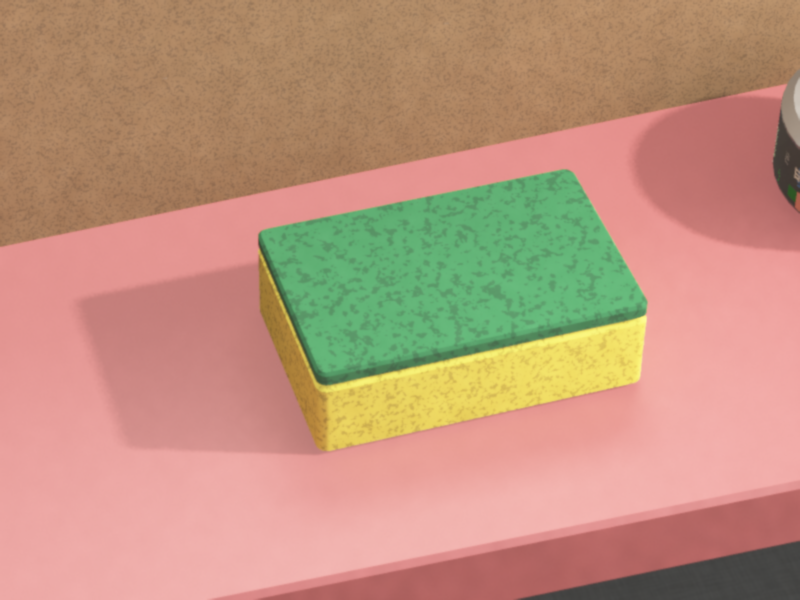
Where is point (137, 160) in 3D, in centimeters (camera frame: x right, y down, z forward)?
(-9.2, -4.9, 92.0)

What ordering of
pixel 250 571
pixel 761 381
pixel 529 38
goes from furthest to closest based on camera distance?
1. pixel 529 38
2. pixel 761 381
3. pixel 250 571

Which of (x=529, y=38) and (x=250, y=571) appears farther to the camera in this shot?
(x=529, y=38)

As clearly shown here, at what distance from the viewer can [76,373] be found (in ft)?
2.887

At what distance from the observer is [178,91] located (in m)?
0.905

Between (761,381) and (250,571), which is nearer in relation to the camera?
(250,571)

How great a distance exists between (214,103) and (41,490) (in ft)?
0.517

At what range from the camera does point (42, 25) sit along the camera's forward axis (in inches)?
34.17

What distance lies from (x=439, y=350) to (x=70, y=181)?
0.160 m

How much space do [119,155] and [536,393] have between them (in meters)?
0.172

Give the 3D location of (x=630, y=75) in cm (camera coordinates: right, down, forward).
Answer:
(8.6, -8.3, 97.1)

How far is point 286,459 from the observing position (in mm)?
853

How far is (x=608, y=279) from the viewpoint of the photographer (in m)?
0.864

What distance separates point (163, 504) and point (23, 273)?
0.122m

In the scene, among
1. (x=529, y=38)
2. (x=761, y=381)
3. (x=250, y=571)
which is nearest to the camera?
(x=250, y=571)

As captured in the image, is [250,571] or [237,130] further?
[237,130]

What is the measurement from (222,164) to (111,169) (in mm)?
41

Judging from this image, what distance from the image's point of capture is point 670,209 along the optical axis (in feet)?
3.106

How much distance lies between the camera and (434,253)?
2.860 feet

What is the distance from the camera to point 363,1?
2.973ft

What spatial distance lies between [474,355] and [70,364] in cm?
14.0

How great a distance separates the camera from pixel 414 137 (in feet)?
3.137

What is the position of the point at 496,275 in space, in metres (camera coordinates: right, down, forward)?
(0.032, -0.008, 0.864)
